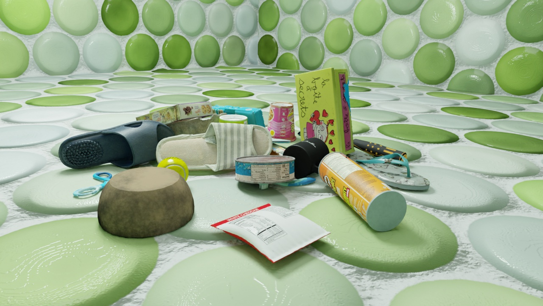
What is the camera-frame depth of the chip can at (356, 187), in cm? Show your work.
Edges: (327, 154), (399, 224)
Physical span across the line of sight ≈ 19.2 cm
Apparent span = sqrt((399 - 327)^2 + (224 - 154)^2) = 100 px
Focal length ≈ 390 px
Depth = focal length * physical span / apparent span = 390 * 19.2 / 100 = 74.9 cm
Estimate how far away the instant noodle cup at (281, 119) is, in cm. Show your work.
Edges: (280, 102), (281, 140)
Physical span across the line of sight ≈ 11.7 cm
Apparent span = sqrt((281 - 280)^2 + (140 - 102)^2) = 38 px
Depth = focal length * physical span / apparent span = 390 * 11.7 / 38 = 120.1 cm
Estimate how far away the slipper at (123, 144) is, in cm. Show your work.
Edges: (60, 161), (174, 133)
Physical span across the line of sight ≈ 27.1 cm
Apparent span = sqrt((174 - 60)^2 + (161 - 133)^2) = 117 px
Depth = focal length * physical span / apparent span = 390 * 27.1 / 117 = 90.3 cm
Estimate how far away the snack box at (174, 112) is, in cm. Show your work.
Edges: (136, 120), (211, 105)
Physical span across the line of sight ≈ 20.3 cm
Apparent span = sqrt((211 - 136)^2 + (120 - 105)^2) = 76 px
Depth = focal length * physical span / apparent span = 390 * 20.3 / 76 = 104.2 cm
